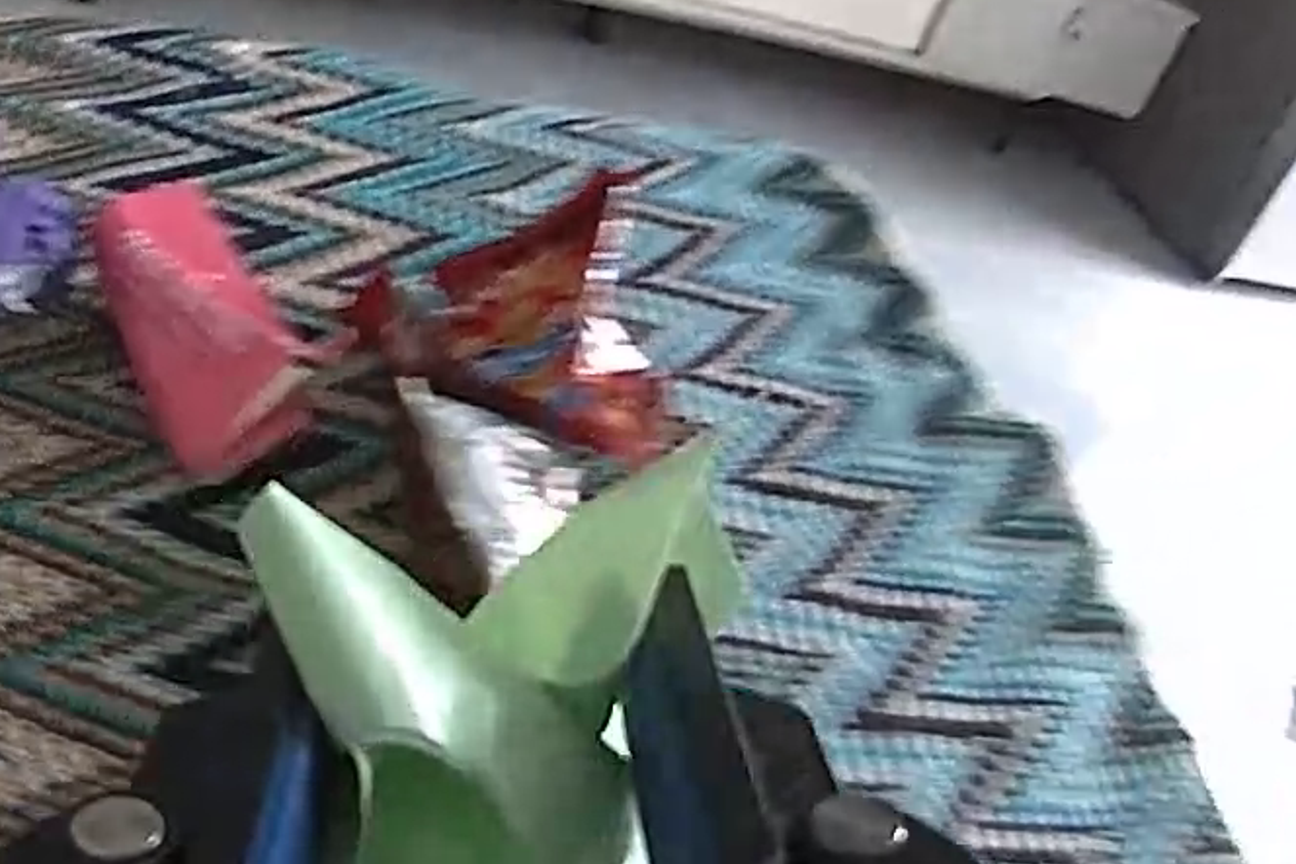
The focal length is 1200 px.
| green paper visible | yes |
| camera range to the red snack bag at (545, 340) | 304 millimetres |
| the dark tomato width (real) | not in frame |
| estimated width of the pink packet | 41 millimetres |
